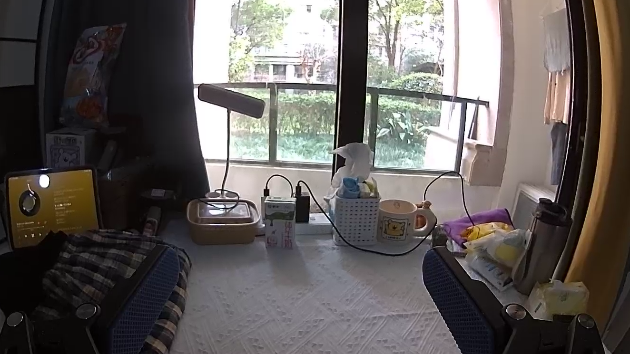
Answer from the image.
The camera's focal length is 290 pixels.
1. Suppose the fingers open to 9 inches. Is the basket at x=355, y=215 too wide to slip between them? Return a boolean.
False
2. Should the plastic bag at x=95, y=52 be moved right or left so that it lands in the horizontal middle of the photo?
right
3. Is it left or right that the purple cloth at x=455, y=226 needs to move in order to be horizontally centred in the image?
left
